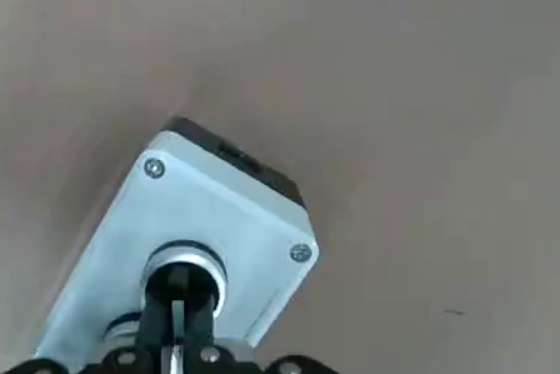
Which way should you move, and how far in each direction, so you point directly at the dark button at column 184, row 277?
0.000 metres to the right; 0.012 metres up

How far off is the dark button at column 184, row 277 from whoever took this picture?
A: 0.155 metres B: 0.095 metres
A

